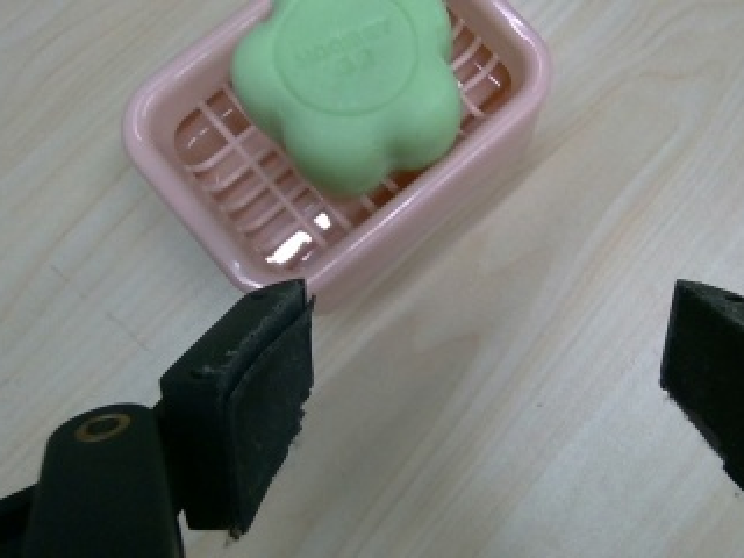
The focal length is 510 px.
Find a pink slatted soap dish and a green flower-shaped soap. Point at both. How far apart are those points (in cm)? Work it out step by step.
Pink slatted soap dish: at (173, 110), depth ≈ 15.6 cm
Green flower-shaped soap: at (349, 84), depth ≈ 13.3 cm
Gap across the image ≈ 6.0 cm
Depth gap = 15.6 − 13.3 = 2.3 cm
Total distance = √(gap across the image² + depth gap²) = √(6.0² + 2.3²) = 6.4 cm
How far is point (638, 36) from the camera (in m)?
0.20
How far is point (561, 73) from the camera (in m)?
0.19
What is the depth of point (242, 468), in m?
0.07
